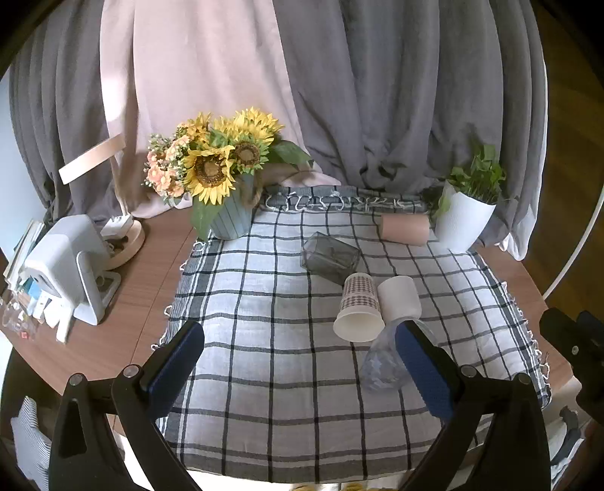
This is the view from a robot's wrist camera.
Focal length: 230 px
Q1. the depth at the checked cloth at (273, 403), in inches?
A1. 10.2 in.

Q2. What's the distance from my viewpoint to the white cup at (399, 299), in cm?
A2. 31.8 cm.

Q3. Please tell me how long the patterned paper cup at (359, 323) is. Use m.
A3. 0.100 m.

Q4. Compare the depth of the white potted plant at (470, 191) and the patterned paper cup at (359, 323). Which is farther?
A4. The white potted plant.

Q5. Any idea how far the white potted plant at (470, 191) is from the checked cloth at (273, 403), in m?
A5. 0.557 m.

